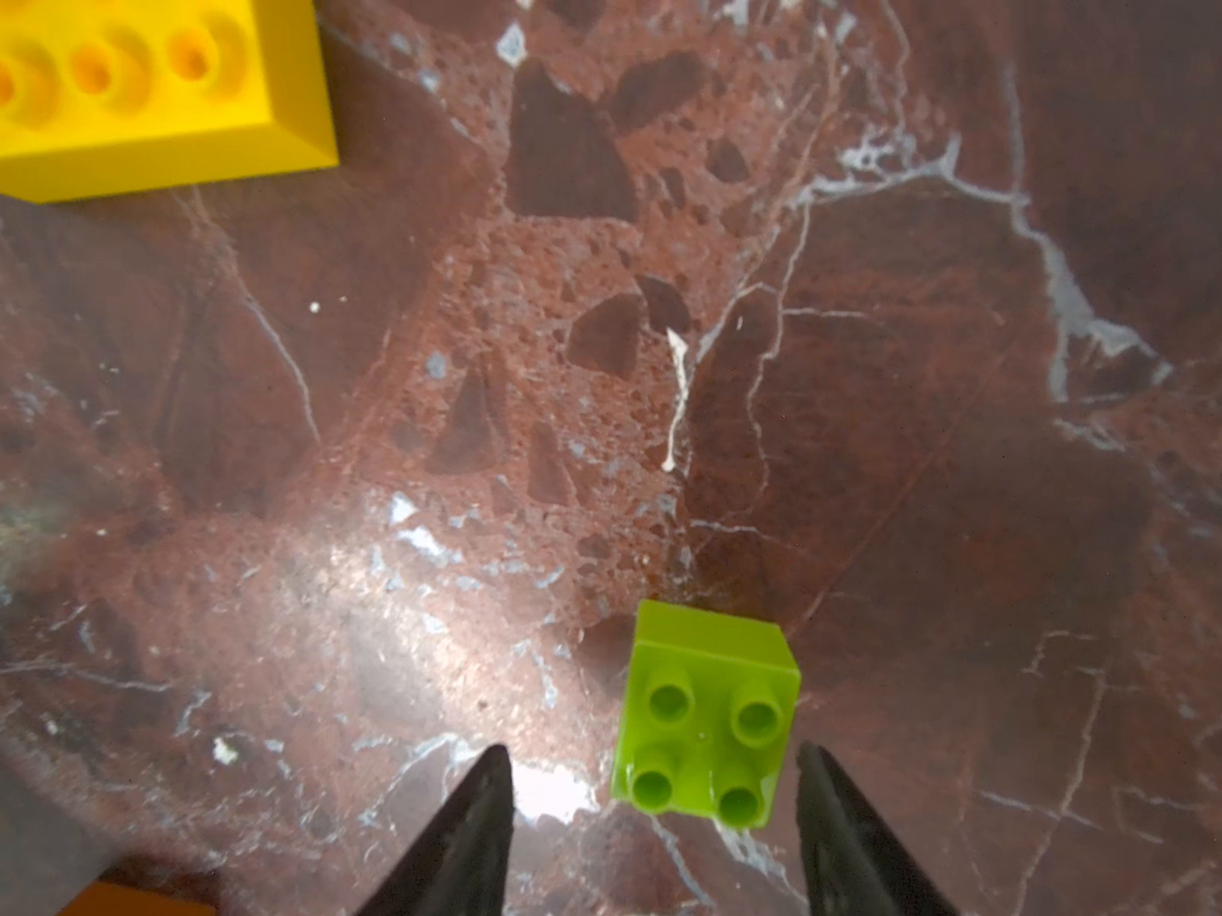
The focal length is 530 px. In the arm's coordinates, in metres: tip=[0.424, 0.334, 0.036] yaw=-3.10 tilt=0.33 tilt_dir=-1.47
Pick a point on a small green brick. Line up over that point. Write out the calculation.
Small green brick: at (705, 719)
Where the gripper would land: (654, 758)
Gap right in the image ≈ 0.009 m
Gap up in the image ≈ 0.007 m
Image right, in the arm's axes = (cos(yaw), sin(yaw)) = (cos(-3.10), sin(-3.10)) = (-0.999, -0.042)
Image up, in the arm's axes = (-sin(yaw), cos(yaw)) = (0.042, -0.999)
Move = gap right × image right + gap up × image up = 0.009 × (-0.999, -0.042) + 0.007 × (0.042, -0.999) = (-0.009, -0.007) m
Goal = tip + move = (0.424, 0.334) + (-0.009, -0.007) = (0.415, 0.327) m
Length of the move = √((-0.009)² + (-0.007)²) = 0.011 m
Lined up already (within 0.02 m)? 0.011 < 0.02, so yes
